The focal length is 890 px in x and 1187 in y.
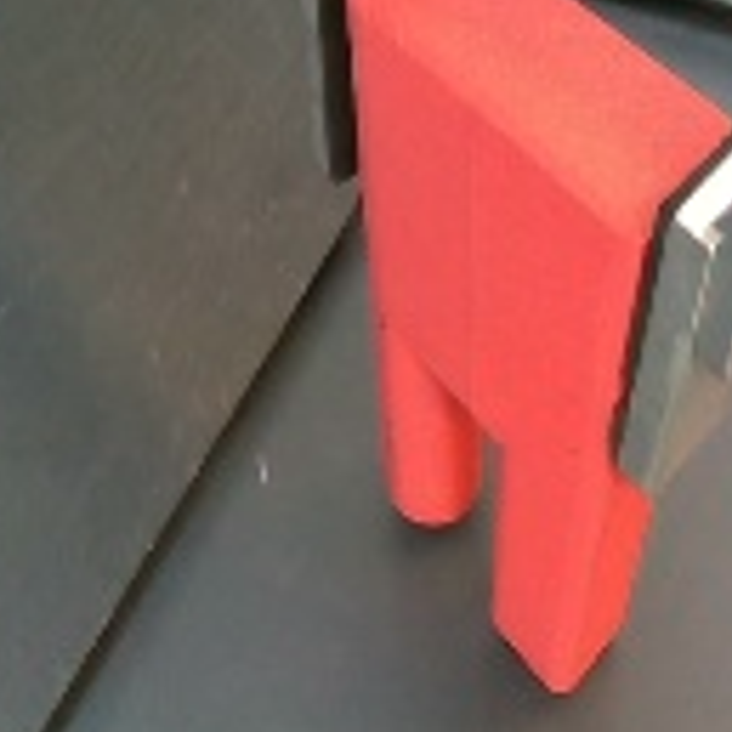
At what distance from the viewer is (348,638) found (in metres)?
0.20

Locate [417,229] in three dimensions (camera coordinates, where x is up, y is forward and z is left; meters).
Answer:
(0.017, 0.155, -0.009)

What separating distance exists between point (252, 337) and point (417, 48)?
111mm

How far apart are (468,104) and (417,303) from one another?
1.59 inches

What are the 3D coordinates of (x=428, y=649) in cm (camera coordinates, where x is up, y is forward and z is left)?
(-4.8, 19.9, -1.4)

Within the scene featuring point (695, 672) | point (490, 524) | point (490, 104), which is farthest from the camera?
point (490, 524)

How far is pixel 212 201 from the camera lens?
23.6 cm

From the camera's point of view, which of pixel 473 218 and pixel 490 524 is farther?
pixel 490 524

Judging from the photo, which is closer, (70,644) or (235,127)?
(70,644)

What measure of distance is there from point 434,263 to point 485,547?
7.5 cm

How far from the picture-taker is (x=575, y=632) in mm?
172

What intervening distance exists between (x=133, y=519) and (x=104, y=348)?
0.100ft

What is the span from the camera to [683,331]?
113 mm

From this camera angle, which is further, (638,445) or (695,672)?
(695,672)

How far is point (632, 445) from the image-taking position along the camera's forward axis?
133mm

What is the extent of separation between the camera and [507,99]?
0.417ft

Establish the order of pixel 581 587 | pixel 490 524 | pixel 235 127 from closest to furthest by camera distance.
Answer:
pixel 581 587
pixel 490 524
pixel 235 127

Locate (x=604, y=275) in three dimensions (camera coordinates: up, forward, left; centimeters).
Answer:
(0.9, 11.9, -3.2)

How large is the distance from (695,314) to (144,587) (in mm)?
149

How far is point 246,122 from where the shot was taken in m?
0.25

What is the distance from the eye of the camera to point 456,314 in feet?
0.51

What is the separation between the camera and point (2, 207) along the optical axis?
204 millimetres
